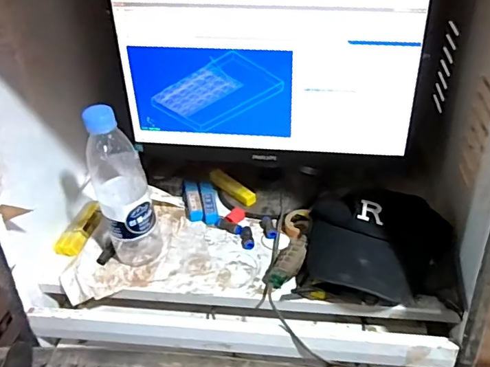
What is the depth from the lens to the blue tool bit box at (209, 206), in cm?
73.6
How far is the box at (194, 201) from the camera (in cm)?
74.1
